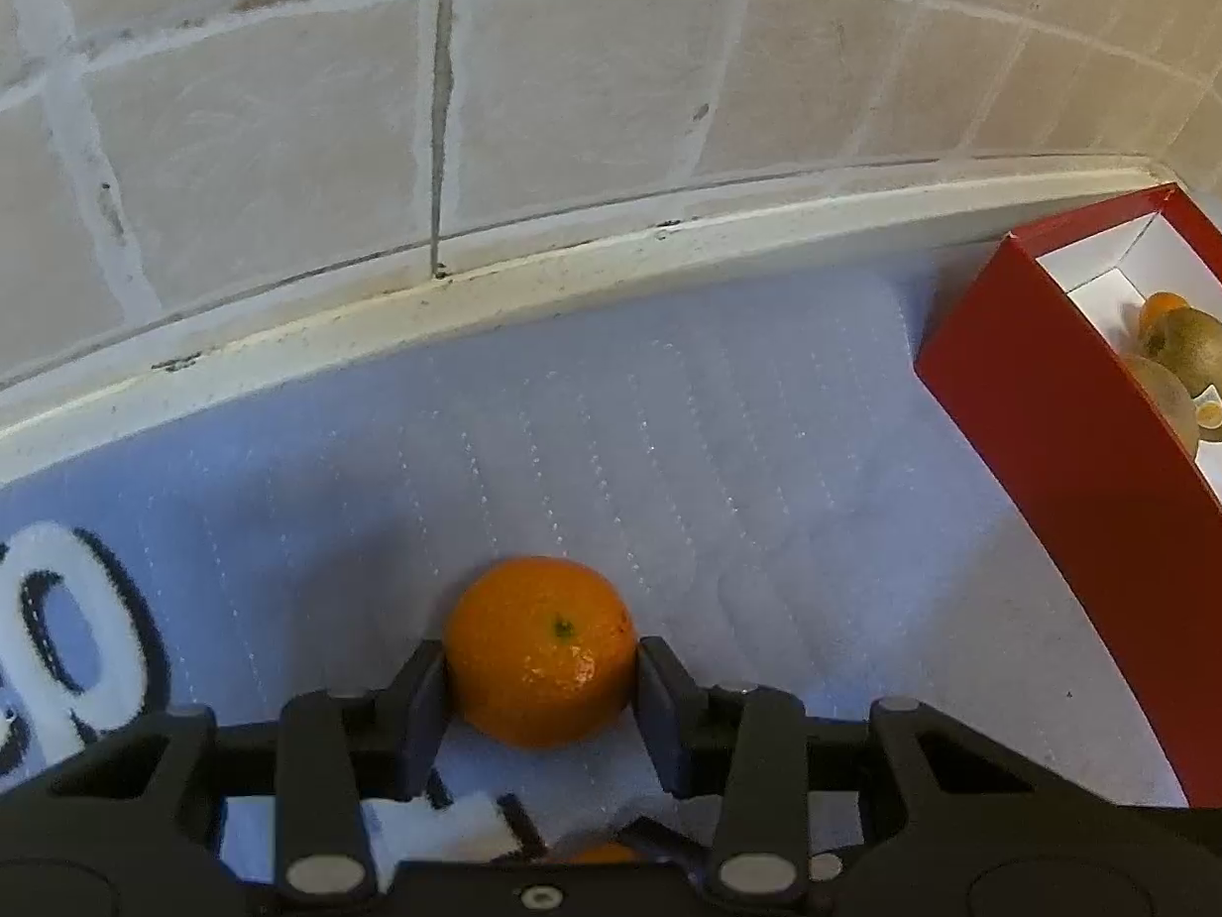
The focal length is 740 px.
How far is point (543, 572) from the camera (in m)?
0.15
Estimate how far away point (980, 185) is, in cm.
27.0
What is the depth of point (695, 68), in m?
0.16
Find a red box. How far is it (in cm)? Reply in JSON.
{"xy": [1073, 482], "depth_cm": 18.4}
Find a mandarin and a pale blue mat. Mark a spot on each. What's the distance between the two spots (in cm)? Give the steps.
Mandarin: pixel (540, 650), depth ≈ 14.0 cm
Pale blue mat: pixel (736, 462), depth ≈ 19.4 cm
Gap in the image plane ≈ 6.5 cm
Depth gap = 19.4 - 14.0 = 5.4 cm
Straight-line distance = sqrt(gap in the image plane^2 + depth gap^2) = sqrt(6.5^2 + 5.4^2) = 8.5 cm
